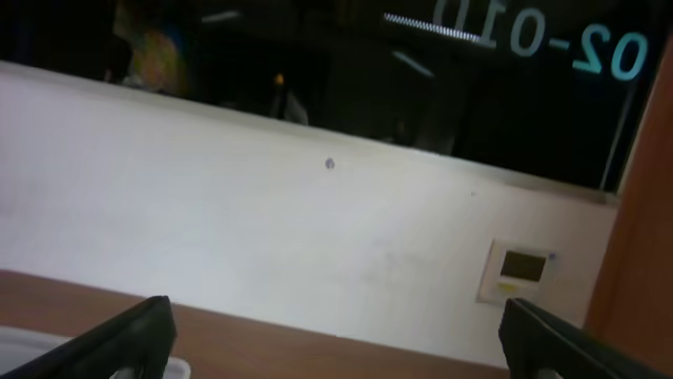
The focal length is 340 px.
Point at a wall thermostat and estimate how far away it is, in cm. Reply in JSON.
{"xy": [519, 270], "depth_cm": 65.2}
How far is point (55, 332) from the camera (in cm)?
51.8
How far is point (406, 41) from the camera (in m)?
0.624
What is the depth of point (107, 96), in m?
0.624
